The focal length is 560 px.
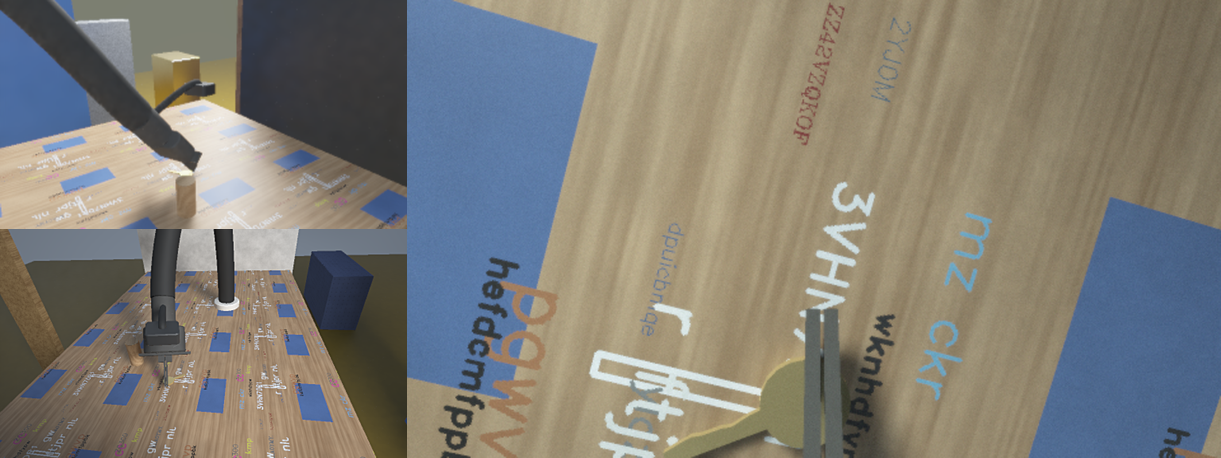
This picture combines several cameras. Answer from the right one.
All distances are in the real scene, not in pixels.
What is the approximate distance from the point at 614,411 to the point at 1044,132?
0.473 ft

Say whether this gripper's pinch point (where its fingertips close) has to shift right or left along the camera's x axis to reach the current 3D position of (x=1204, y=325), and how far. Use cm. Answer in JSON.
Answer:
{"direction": "right", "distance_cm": 11.6}

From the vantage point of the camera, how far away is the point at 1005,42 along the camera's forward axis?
157mm

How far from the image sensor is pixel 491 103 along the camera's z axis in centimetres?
14.6

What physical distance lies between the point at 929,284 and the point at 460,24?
142 millimetres

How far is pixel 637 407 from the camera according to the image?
157 millimetres

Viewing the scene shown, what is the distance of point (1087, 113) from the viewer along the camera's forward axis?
0.528 ft

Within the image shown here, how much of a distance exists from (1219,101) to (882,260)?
0.359 feet

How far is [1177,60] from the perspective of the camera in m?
0.162

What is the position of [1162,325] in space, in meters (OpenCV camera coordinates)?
(0.105, 0.029, 0.169)

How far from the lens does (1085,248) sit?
0.164 metres

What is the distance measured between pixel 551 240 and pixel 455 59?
0.170 ft

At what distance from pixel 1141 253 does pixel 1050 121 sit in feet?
0.159

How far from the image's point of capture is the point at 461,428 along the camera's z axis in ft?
0.502

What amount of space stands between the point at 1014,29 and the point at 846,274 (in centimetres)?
8.3

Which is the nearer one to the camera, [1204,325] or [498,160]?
[498,160]

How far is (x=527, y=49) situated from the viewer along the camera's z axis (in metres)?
0.146

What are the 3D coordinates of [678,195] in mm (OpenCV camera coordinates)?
(-37, -9, 153)

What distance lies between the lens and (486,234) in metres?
0.149

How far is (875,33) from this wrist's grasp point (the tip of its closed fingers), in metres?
0.082

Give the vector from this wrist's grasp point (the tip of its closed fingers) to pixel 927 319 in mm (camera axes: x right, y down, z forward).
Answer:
(31, -1, 9)

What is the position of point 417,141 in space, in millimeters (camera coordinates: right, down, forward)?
(-103, -23, 145)
